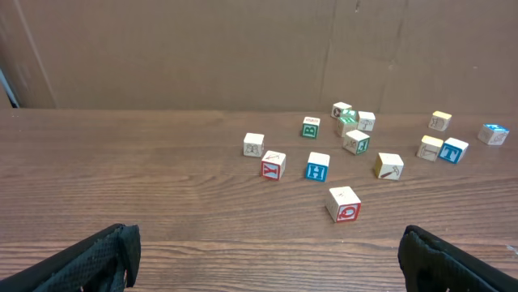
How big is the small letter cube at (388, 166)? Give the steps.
True size ≈ 3.7 cm
Edges: (387, 178), (390, 154)
Apparent size = √((390 − 387)² + (178 − 154)²) = 24 px
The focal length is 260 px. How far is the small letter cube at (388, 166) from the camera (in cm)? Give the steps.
Depth = focal length × true size / apparent size = 260 × 3.7 / 24 = 40.1 cm
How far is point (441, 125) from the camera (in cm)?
55.0
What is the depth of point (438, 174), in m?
0.415
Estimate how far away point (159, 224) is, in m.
0.315
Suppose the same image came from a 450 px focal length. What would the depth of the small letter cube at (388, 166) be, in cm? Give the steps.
Depth = focal length × true size / apparent size = 450 × 3.7 / 24 = 69.4 cm
